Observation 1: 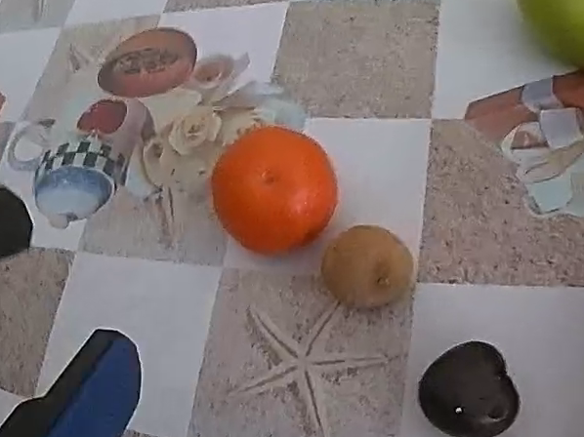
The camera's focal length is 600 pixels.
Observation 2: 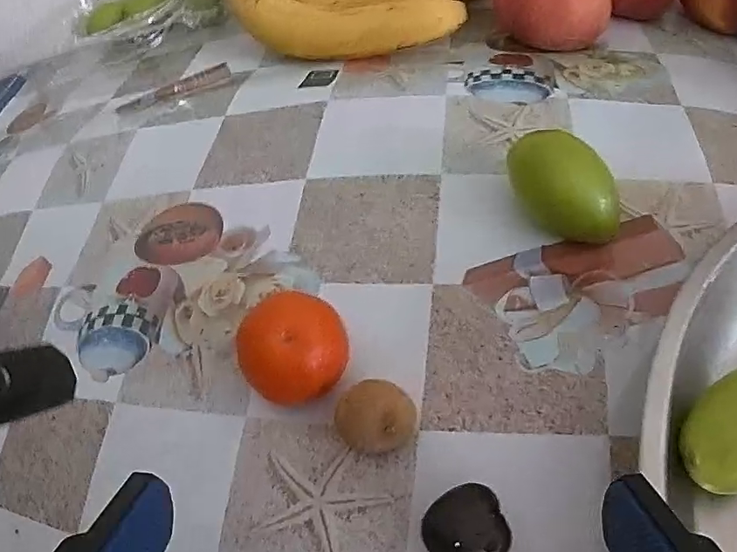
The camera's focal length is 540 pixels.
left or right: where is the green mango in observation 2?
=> right
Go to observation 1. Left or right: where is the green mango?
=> right
